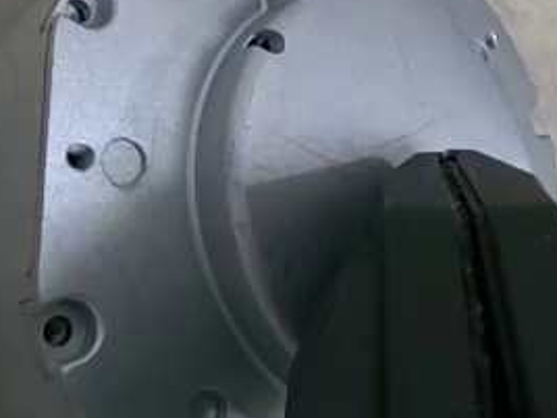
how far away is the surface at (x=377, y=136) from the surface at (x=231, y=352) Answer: Around 34 mm
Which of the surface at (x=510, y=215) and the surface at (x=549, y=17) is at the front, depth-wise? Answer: The surface at (x=510, y=215)
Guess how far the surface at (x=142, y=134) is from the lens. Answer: Around 93 mm
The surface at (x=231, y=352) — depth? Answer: Around 95 mm
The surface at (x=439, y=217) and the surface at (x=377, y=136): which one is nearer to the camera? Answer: The surface at (x=439, y=217)
